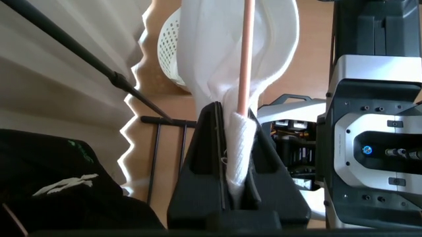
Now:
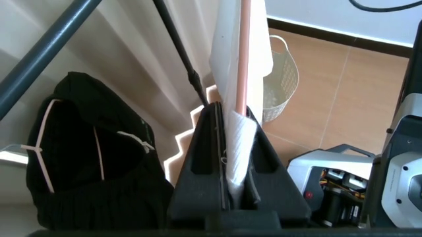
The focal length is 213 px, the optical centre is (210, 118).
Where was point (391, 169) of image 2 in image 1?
[337, 135]
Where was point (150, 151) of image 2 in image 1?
[93, 182]
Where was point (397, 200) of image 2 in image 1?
[346, 163]
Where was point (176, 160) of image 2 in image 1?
[129, 155]
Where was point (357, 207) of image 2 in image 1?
[304, 148]
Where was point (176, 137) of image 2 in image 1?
[121, 131]
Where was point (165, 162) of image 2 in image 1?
[118, 161]
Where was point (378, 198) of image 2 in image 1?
[330, 163]
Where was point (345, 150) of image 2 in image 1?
[285, 99]
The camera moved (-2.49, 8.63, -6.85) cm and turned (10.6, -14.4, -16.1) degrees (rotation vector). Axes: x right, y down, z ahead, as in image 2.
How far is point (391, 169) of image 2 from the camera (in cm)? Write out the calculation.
Match in image 1: (337, 135)
Lens distortion: small
Without the rotation = (337, 135) rotated by (-10.6, 14.4, 16.1) degrees = (415, 238)
Parallax in y = 238 - 169 = 69 px
Pixels from centre = 238 - 118 = 120 px
Depth = (focal length · move down - pixels from centre · move ahead) / parallax = (213 · 8.63 - 120 · (-6.85)) / 69 = (1838.19 - (-822)) / 69 = 2660.19 / 69 = 38.6 cm
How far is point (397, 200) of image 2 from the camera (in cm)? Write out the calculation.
Match in image 1: (346, 163)
Lens distortion: small
Without the rotation = (346, 163) rotated by (-10.6, 14.4, 16.1) degrees = (423, 281)
Parallax in y = 281 - 200 = 81 px
Pixels from centre = 281 - 118 = 163 px
Depth = (focal length · move down - pixels from centre · move ahead) / parallax = (213 · 8.63 - 163 · (-6.85)) / 81 = (1838.19 - (-1116.55)) / 81 = 2954.74 / 81 = 36.5 cm
